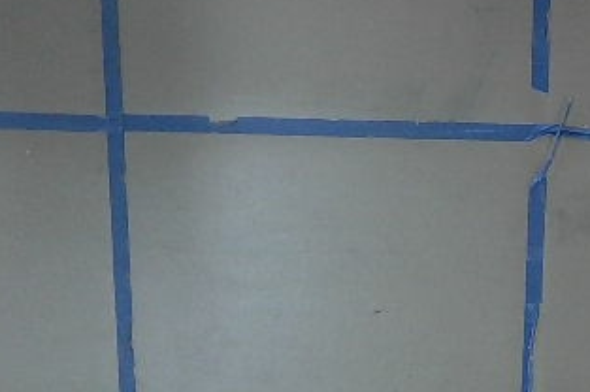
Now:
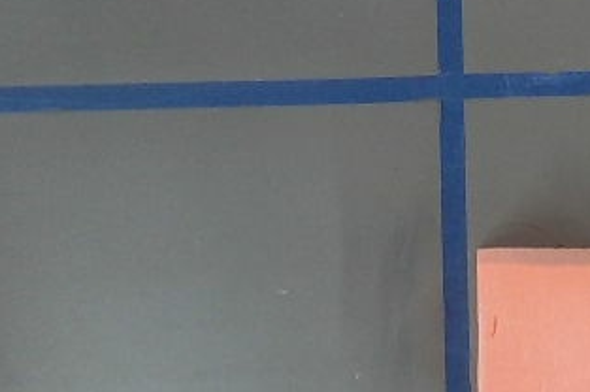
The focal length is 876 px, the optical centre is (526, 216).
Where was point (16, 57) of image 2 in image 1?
out of view
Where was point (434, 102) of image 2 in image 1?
out of view
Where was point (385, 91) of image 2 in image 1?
out of view
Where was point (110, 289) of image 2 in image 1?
out of view
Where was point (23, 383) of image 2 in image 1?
out of view
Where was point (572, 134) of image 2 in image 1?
out of view
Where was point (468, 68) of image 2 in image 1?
out of view
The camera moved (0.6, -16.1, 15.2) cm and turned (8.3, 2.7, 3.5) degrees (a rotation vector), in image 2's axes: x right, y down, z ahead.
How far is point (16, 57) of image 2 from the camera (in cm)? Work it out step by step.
Match in image 1: out of view, so can't triangulate
Depth by eye: about 33.5 cm
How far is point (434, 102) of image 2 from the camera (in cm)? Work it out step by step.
Match in image 1: out of view, so can't triangulate
Depth by eye: about 34.2 cm
